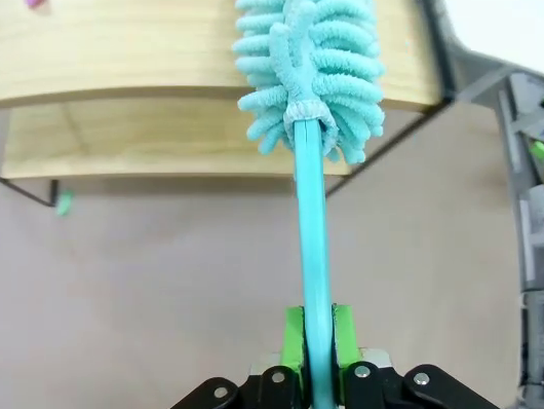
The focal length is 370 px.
How far off is the top board located at x=117, y=40 from whoever took this picture? 0.200 m.
how far is the duster handle located at x=313, y=247 from the point at x=323, y=293 in real life 0.017 m.
How far away from the viewer does the duster handle located at x=313, y=247 sit? 0.129 m.
Compute the norm of the vector from the point at x=503, y=333 to the top board located at x=117, y=40. 0.728 m.
Which one is farther, camera-wise: the point at x=526, y=367 or the point at x=104, y=40? The point at x=526, y=367.
Depth to the point at x=323, y=293, please. 0.126 m.
From the camera's viewpoint, is the point at x=228, y=263 closer in than the point at x=531, y=393? Answer yes or no. Yes.
what depth is the point at x=503, y=333 at 0.572 m.
